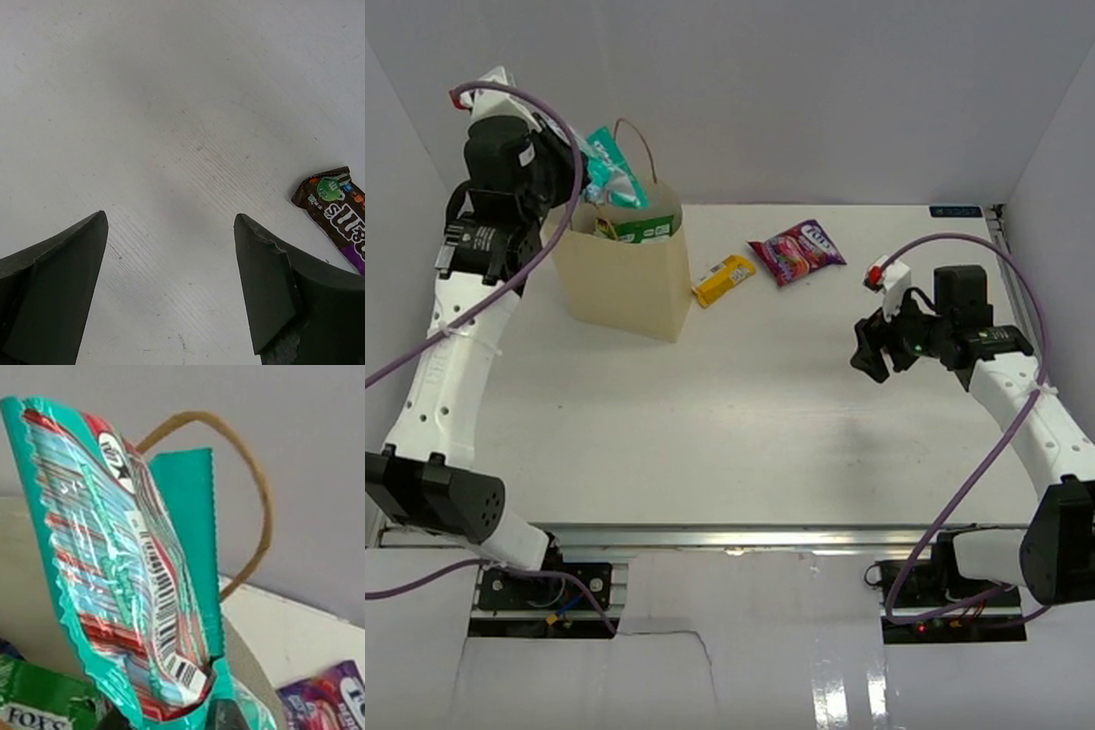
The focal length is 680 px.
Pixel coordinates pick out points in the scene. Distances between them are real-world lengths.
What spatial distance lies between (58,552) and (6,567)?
255mm

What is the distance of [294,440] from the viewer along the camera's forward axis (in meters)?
0.56

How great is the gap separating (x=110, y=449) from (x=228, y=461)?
45.5 centimetres

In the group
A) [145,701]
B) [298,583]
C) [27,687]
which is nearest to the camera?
[145,701]

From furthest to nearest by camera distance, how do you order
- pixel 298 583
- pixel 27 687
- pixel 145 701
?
pixel 298 583 > pixel 27 687 > pixel 145 701

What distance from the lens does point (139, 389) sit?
53.0 centimetres

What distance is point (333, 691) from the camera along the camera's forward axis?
0.67 m

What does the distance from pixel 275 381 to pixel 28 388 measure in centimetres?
18.6

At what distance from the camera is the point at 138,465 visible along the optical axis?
0.468ft

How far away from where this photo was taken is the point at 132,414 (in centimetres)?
55.1

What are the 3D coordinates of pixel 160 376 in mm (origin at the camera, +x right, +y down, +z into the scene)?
(-15, -123, 517)

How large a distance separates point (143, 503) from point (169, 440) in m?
0.44

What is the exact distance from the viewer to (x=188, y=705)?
0.12 m

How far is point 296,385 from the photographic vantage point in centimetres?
51.0

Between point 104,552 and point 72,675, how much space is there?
0.912 feet

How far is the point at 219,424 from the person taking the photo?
536 mm

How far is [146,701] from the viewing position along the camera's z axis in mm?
116

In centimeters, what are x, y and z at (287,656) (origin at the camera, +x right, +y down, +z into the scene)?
(10.9, 11.2, 69.6)

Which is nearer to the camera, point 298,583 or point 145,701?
point 145,701

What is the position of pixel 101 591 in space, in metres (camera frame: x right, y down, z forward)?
(-0.014, 0.008, 0.118)
